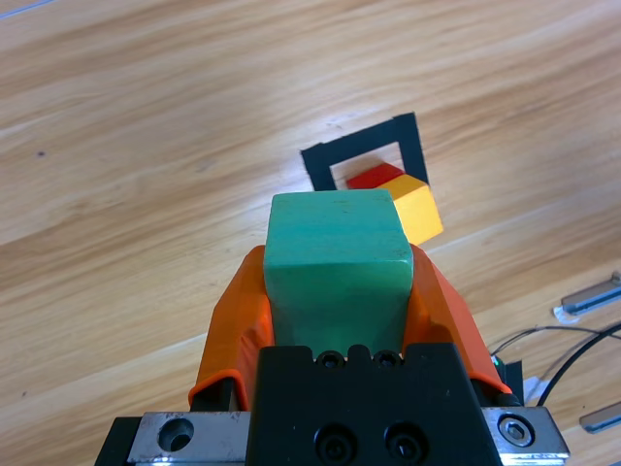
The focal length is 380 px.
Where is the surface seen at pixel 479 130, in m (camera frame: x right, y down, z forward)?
(0.151, -0.094, 0.337)

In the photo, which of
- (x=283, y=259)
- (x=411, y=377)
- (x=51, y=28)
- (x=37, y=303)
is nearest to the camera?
(x=411, y=377)

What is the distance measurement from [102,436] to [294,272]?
1.276 ft

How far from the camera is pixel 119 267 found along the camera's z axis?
0.326 metres

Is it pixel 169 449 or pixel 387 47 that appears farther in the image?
pixel 387 47

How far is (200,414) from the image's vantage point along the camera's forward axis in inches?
3.04

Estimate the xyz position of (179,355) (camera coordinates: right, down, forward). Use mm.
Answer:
(-124, 114, 362)

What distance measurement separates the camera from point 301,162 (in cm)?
32.1

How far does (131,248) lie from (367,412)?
30.4 cm

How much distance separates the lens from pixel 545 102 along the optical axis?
1.108 ft

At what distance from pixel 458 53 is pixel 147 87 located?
249mm

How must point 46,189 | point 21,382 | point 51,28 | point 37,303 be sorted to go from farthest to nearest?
point 21,382 > point 37,303 > point 46,189 > point 51,28

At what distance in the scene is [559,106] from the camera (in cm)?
34.1

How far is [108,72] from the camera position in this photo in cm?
27.7

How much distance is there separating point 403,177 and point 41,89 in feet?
0.895

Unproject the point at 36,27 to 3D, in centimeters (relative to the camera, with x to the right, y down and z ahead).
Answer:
(-18.9, -14.4, 26.2)

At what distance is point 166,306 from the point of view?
34.4 centimetres

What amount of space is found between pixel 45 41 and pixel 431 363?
0.326 m

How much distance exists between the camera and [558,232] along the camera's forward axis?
385mm

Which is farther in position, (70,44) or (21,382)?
(21,382)

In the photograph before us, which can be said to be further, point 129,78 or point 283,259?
point 129,78

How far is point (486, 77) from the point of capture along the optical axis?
322mm

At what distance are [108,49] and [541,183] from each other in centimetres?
38.9
